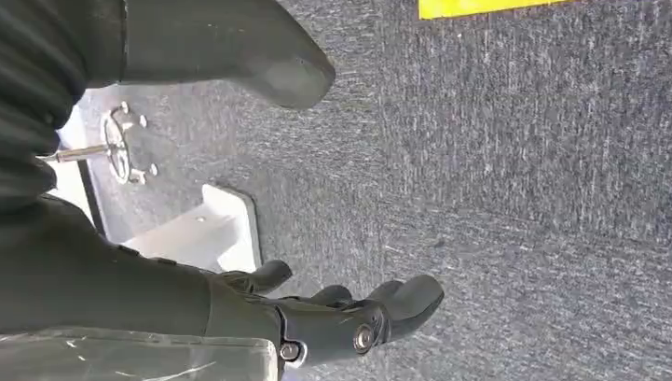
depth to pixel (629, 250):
0.515 m
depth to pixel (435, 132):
0.670 m
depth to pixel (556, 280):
0.594 m
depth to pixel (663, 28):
0.432 m
